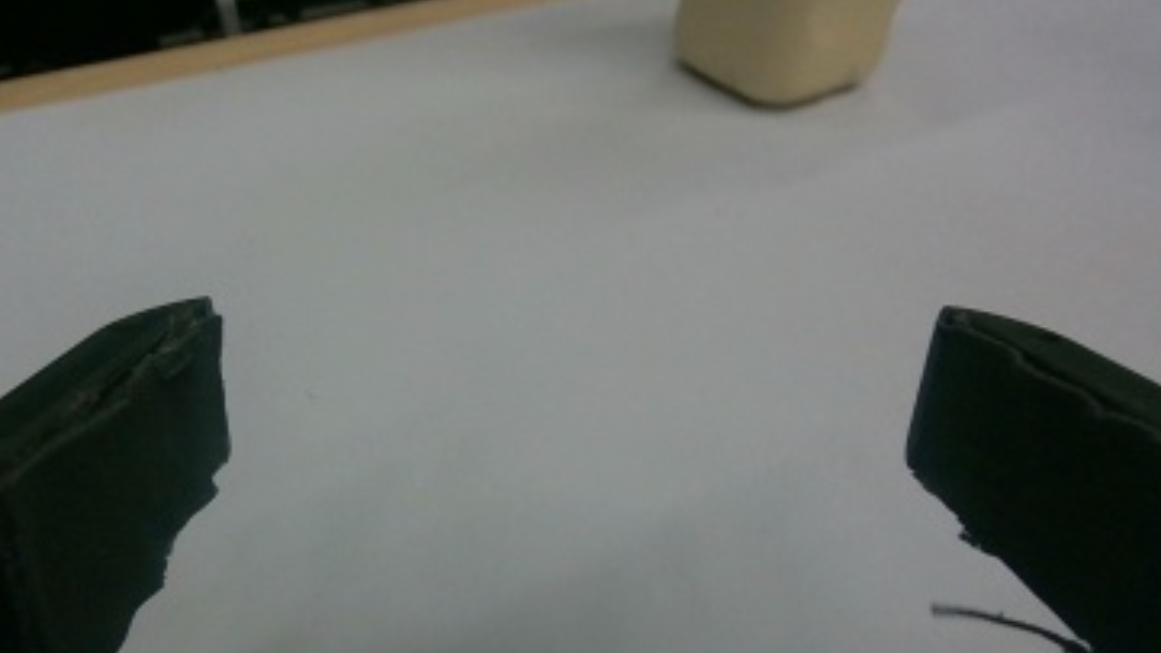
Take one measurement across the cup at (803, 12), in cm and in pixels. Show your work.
Real span ≈ 9.8 cm
Endpoints: (676, 12), (895, 12)
Span in pixels = 895 - 676 = 219 px
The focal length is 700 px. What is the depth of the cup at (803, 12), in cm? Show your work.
Distance = focal length · real span / span in pixels = 700 · 9.8 / 219 = 31.3 cm
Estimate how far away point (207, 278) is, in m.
0.242
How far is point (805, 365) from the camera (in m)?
0.210
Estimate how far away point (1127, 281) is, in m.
0.238
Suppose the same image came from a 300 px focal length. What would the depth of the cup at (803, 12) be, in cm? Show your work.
Distance = focal length · real span / span in pixels = 300 · 9.8 / 219 = 13.4 cm
